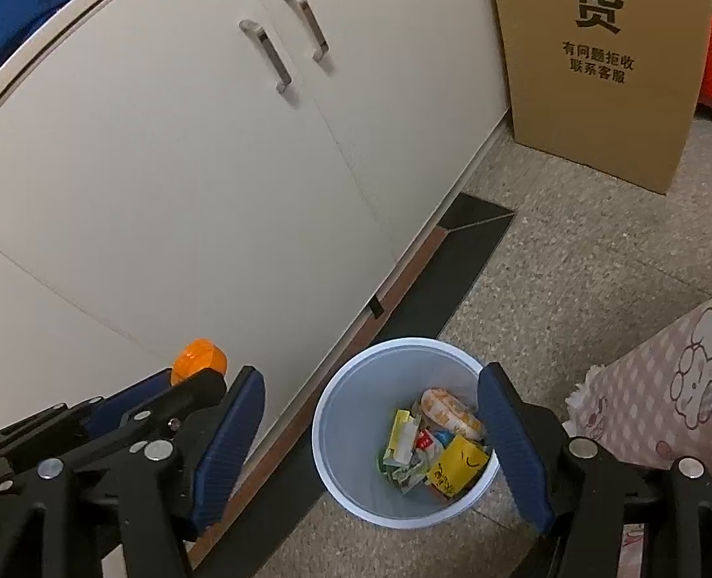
Of the surface at (391, 300) and the surface at (657, 439), the one sitting further away is the surface at (391, 300).
Of the surface at (584, 391) and the surface at (688, 307), the more distant from the viewpoint is the surface at (688, 307).
The distance between the camera and the surface at (701, 381) comes out to 0.177 m.
When the surface at (275, 509) and the surface at (641, 452) are compared by camera distance, the farther is the surface at (275, 509).
